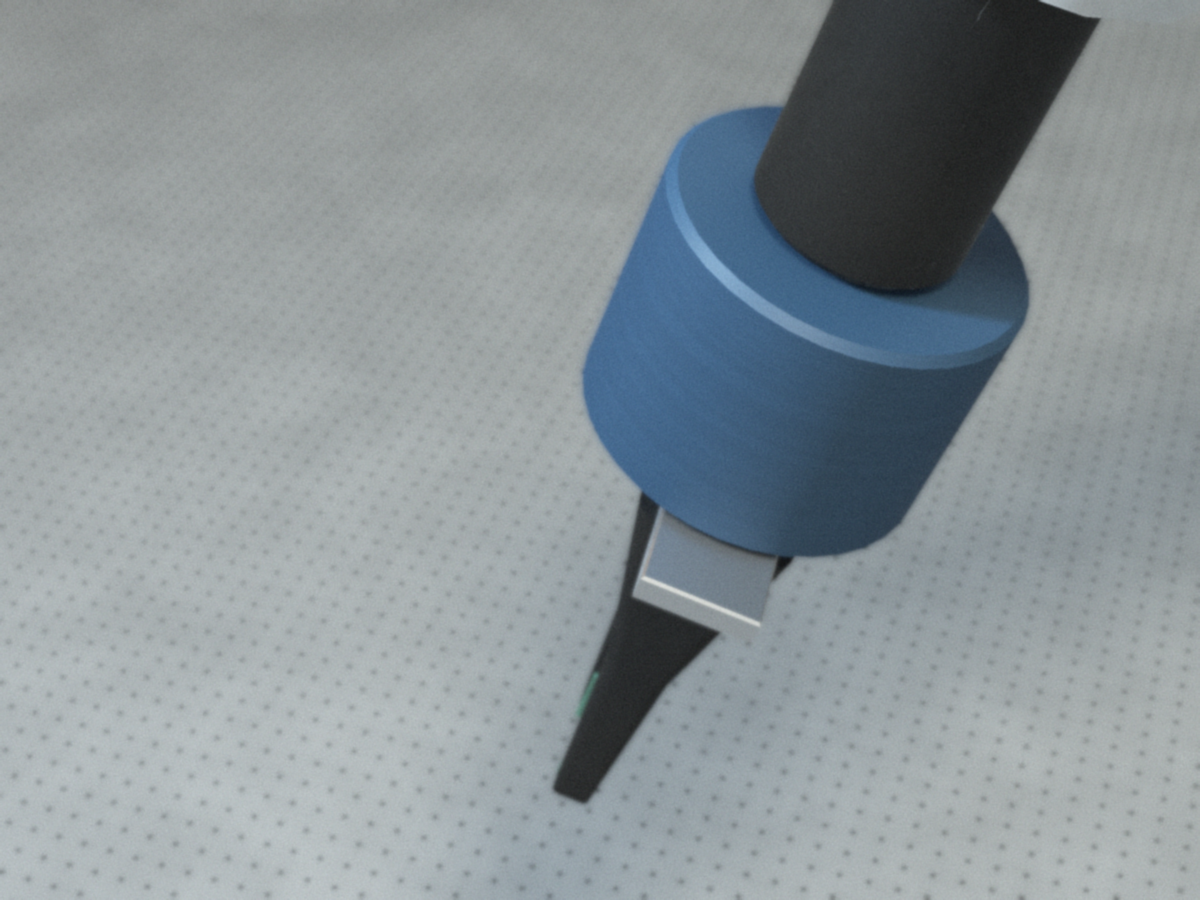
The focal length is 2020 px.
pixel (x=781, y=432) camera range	35.8 cm.
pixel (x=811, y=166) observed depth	34.5 cm.
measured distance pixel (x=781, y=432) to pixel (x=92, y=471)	85.9 cm.
